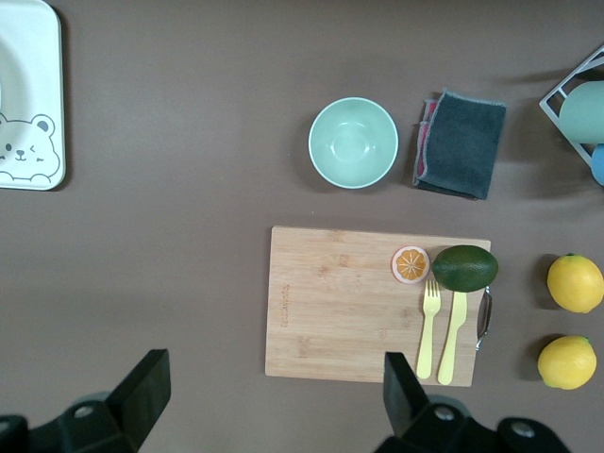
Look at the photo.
1. How far would I have to move to get from pixel (346, 36) to pixel (167, 208) in a straight line, in inches? Leave out the unit.
14.4
2. How far would I have to move to get from pixel (462, 147) to pixel (545, 53) in a straight line, in inches? Leave out the unit.
7.2
3. How far would I have to move to get from pixel (254, 139) to pixel (92, 333) in a straight line, in inches? Leave out the unit.
15.9
4. From the camera, how far is pixel (167, 208), in inches? Leave out the unit.
21.9
5. Is the gap between the camera and pixel (462, 147) smaller than 30 in? True or false?
True
